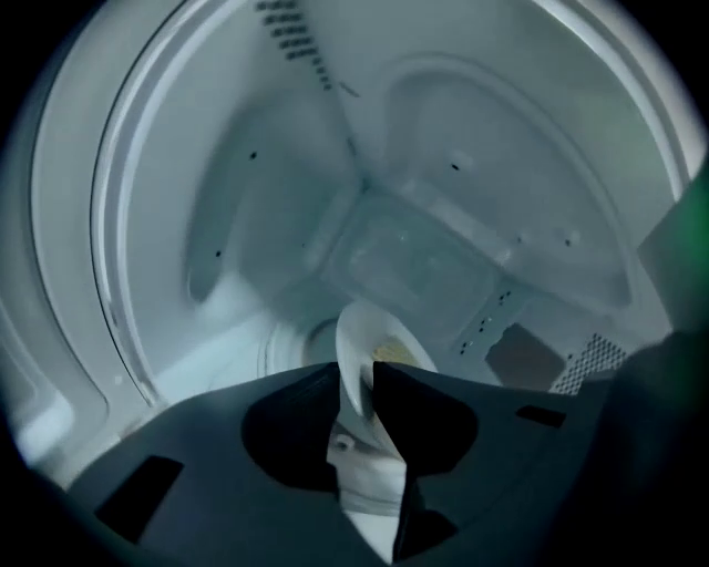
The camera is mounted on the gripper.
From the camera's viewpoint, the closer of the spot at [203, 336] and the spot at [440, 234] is the spot at [203, 336].
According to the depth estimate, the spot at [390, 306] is 26.5 cm from the camera.
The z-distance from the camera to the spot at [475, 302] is 25.0 cm.
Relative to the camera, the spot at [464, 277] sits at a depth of 24.5 cm.
